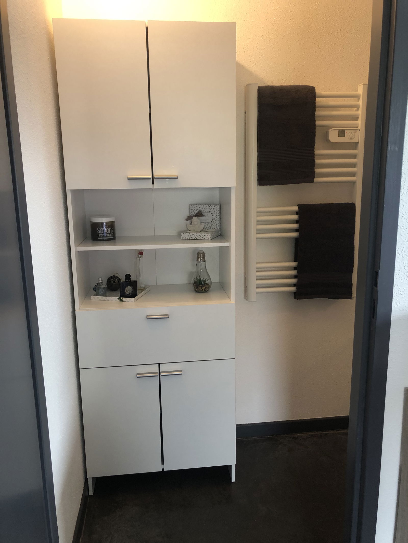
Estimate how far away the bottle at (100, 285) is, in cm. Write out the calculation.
Edge pixels: (99, 277), (99, 296)
Physical size ≈ 7.6 cm
Size in pixels = 296 − 277 = 19 px
Focal length ≈ 440 px
Depth = focal length × physical size / size in pixels = 440 × 7.6 / 19 = 176.0 cm
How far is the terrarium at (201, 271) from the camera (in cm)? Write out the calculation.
Edge pixels: (197, 252), (206, 292)
Physical size ≈ 17.4 cm
Size in pixels = √((206 − 197)² + (292 − 252)²) = 41 px
Depth = focal length × physical size / size in pixels = 440 × 17.4 / 41 = 186.7 cm
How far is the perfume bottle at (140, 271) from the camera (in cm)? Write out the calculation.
Edge pixels: (138, 250), (141, 291)
Physical size ≈ 17.3 cm
Size in pixels = √((141 − 138)² + (291 − 250)²) = 41 px
Depth = focal length × physical size / size in pixels = 440 × 17.3 / 41 = 185.7 cm
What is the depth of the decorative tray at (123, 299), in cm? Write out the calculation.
Edge pixels: (91, 299), (149, 290)
Physical size ≈ 24.4 cm
Size in pixels = √((149 − 91)² + (299 − 290)²) = 59 px
Depth = focal length × physical size / size in pixels = 440 × 24.4 / 59 = 182.0 cm
